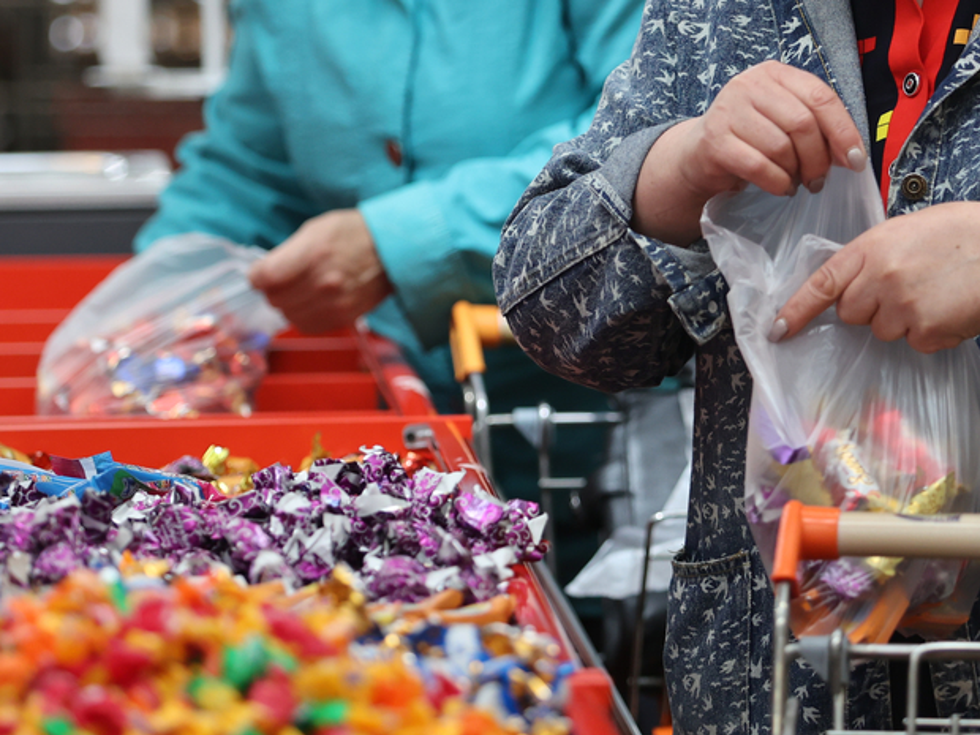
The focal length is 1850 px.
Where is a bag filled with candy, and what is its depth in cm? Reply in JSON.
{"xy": [849, 414], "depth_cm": 118.5}
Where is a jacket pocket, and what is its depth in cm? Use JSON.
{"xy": [708, 669], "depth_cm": 132.6}
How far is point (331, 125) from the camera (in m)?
1.977
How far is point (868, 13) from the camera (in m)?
1.279
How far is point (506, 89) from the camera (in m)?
1.929
